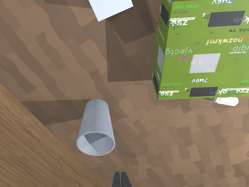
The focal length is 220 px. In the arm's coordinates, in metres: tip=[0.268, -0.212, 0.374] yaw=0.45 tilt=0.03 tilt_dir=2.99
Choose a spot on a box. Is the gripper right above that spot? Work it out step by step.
Box: at (208, 49)
Spot straight below the gripper: (108, 0)
Offset right in the picture ~ 0.164 m
Offset up in the picture ~ -0.076 m
Picture right, in the arm's axes = (cos(yaw), sin(yaw)) = (cos(0.45), sin(0.45)) = (0.900, 0.435)
Picture up, in the arm's axes = (-sin(yaw), cos(yaw)) = (-0.435, 0.900)
Move = offset right * picture right + offset up * picture up = 0.164 * (0.900, 0.435) + (-0.076) * (-0.435, 0.900) = (0.181, 0.003) m
Target = tip + move = (0.268, -0.212) + (0.181, 0.003) = (0.449, -0.209) m
Distance to move = sqrt(0.181**2 + 0.003**2) = 0.181 m
Lined up (within 0.02 m)? 0.181 >= 0.02, so no
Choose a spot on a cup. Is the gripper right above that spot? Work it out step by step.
Cup: at (98, 123)
Spot straight below the gripper: (108, 0)
Offset right in the picture ~ -0.018 m
Offset up in the picture ~ -0.231 m
Picture right, in the arm's axes = (cos(yaw), sin(yaw)) = (cos(0.45), sin(0.45)) = (0.900, 0.435)
Picture up, in the arm's axes = (-sin(yaw), cos(yaw)) = (-0.435, 0.900)
Move = offset right * picture right + offset up * picture up = -0.018 * (0.900, 0.435) + (-0.231) * (-0.435, 0.900) = (0.084, -0.216) m
Target = tip + move = (0.268, -0.212) + (0.084, -0.216) = (0.352, -0.428) m
Distance to move = sqrt(0.084**2 + (-0.216)**2) = 0.232 m
Lined up (within 0.02 m)? 0.232 >= 0.02, so no
